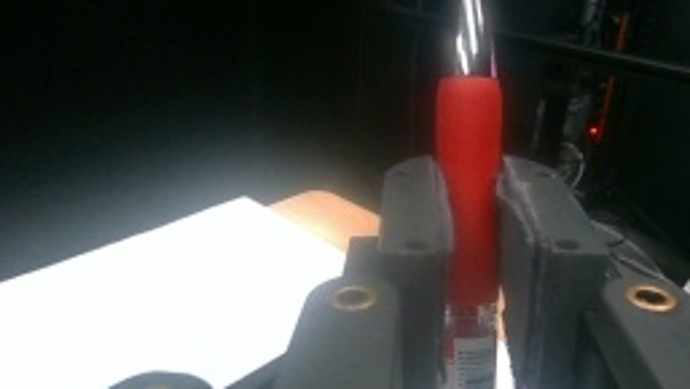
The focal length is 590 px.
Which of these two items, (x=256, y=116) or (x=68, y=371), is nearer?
(x=68, y=371)

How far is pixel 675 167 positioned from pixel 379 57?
899 millimetres

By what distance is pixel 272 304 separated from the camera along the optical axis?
0.459m

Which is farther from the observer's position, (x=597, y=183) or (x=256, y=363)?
(x=597, y=183)

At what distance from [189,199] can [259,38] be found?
0.385 metres

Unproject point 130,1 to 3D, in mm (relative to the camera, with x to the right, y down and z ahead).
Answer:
(-394, -360, 1139)

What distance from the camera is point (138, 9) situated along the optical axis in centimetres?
115.2

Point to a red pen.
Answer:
(468, 183)

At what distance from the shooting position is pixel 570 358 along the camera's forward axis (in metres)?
0.075

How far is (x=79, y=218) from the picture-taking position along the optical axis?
1194 mm

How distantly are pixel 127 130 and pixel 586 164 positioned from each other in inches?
54.73

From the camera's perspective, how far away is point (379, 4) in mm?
1387

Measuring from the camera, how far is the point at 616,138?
5.947ft

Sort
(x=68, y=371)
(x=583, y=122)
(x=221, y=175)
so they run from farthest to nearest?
(x=583, y=122) → (x=221, y=175) → (x=68, y=371)

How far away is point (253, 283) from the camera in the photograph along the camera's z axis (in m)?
0.485

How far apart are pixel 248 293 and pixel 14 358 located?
0.508 ft

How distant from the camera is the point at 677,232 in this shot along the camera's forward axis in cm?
156.7

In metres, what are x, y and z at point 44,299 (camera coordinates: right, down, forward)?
(-0.223, 0.079, 0.470)
